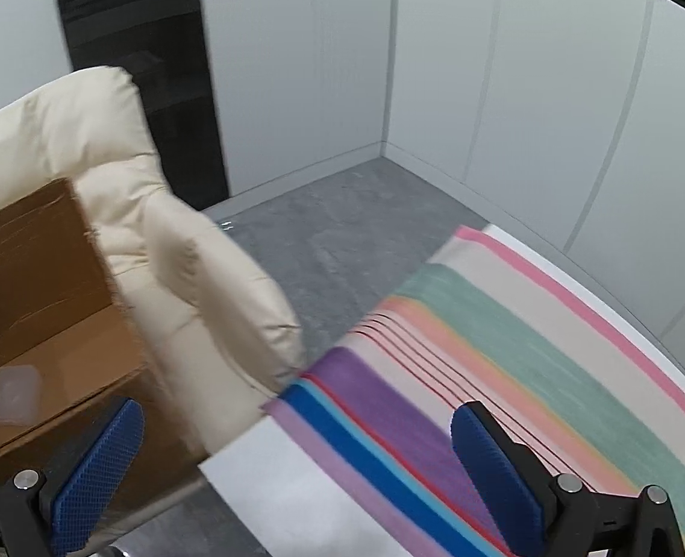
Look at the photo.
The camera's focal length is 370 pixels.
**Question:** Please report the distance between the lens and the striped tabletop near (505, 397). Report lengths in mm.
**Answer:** 365 mm.

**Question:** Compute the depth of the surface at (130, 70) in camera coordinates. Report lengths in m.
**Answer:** 0.725 m.

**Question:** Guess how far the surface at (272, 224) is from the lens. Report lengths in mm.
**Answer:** 1243 mm.

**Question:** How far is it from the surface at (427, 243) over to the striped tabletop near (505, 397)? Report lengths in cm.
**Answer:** 90.1 cm.

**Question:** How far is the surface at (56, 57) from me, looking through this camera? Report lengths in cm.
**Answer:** 56.0 cm.

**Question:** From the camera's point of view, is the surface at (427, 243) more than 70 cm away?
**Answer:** Yes.

